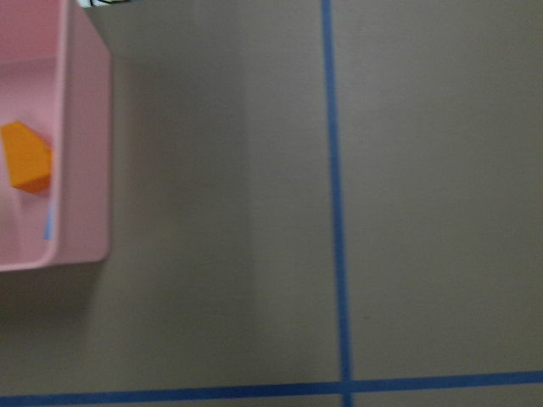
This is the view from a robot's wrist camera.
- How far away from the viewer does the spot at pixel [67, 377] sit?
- 35.4 centimetres.
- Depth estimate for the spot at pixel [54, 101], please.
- 40.8 centimetres.
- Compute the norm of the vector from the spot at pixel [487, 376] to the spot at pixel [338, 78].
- 30.4 centimetres.
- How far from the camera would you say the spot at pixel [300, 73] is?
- 39.6 centimetres.
